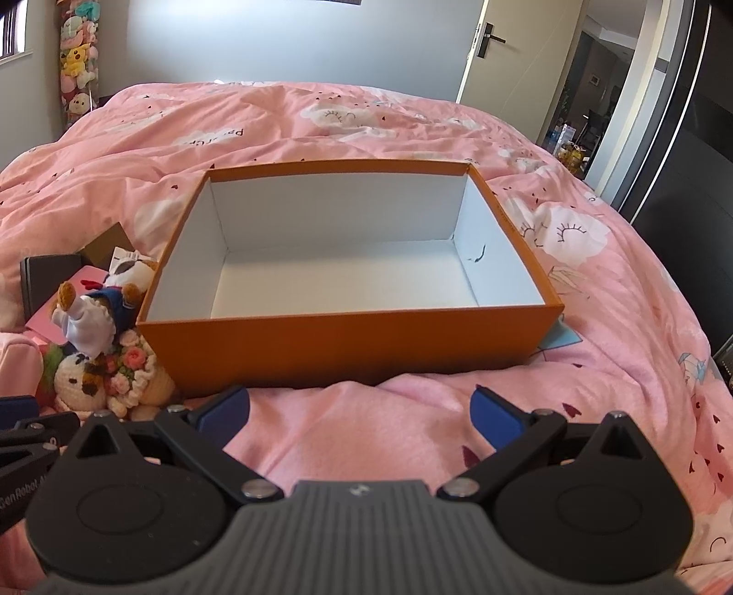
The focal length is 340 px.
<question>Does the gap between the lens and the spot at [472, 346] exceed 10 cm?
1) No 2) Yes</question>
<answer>2) Yes</answer>
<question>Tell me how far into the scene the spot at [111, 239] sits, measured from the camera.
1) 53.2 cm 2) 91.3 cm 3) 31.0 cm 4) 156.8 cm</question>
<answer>3) 31.0 cm</answer>
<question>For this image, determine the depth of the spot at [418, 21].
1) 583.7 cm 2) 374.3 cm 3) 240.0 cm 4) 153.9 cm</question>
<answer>4) 153.9 cm</answer>
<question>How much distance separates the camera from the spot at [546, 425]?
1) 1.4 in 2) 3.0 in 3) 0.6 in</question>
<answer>2) 3.0 in</answer>
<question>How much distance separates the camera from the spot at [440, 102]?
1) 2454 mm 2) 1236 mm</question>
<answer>2) 1236 mm</answer>
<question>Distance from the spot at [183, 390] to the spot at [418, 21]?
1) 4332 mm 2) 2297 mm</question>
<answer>2) 2297 mm</answer>
